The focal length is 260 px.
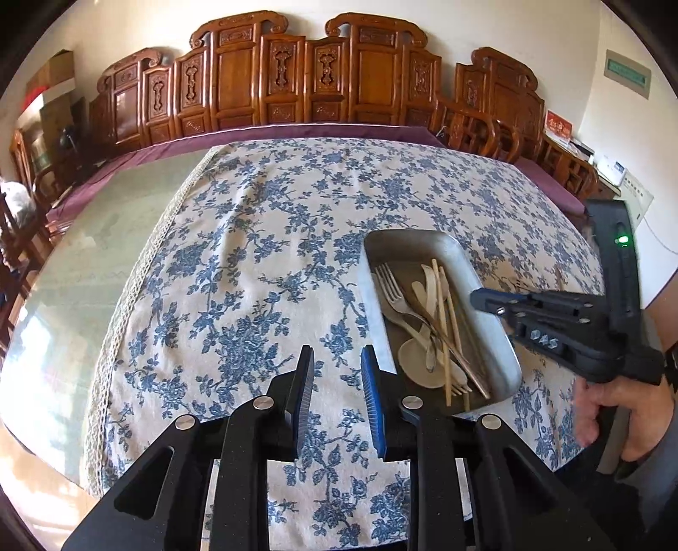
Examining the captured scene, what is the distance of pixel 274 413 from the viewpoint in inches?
3.07

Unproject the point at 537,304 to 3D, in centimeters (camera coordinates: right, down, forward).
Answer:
(16.9, 1.4, 17.3)

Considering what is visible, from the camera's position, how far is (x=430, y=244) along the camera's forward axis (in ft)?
1.019

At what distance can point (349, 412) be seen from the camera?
21.4 cm

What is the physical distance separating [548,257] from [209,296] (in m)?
0.571

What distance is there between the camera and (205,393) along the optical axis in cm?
21.1

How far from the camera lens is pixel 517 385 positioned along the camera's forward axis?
0.179 meters

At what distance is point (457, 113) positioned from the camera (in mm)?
885

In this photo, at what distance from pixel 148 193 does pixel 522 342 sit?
0.672 metres

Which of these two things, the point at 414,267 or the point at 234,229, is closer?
the point at 414,267

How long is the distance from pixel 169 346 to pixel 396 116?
1382 millimetres

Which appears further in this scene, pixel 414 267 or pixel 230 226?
pixel 230 226

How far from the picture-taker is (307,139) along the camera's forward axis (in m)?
0.621

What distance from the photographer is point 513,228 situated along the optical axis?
425 mm

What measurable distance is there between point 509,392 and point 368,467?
0.472 ft

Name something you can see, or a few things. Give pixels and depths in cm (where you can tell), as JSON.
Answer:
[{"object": "metal tray", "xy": [482, 320], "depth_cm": 24.7}, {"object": "metal fork", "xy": [392, 292], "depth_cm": 27.6}, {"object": "tablecloth", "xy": [263, 262], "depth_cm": 32.3}, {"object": "glass-topped table", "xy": [85, 262]}]

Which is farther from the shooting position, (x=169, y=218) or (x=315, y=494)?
(x=169, y=218)

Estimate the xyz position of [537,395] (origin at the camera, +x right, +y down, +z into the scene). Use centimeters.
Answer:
(23.2, 12.5, 21.9)
